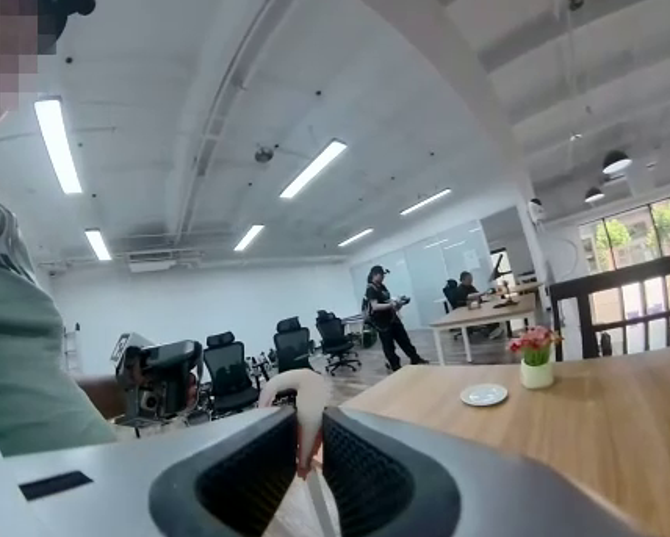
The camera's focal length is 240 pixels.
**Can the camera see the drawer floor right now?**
Nope.

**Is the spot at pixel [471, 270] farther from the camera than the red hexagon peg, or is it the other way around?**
I'd need a view that shows the red hexagon peg, and this one doesn't.

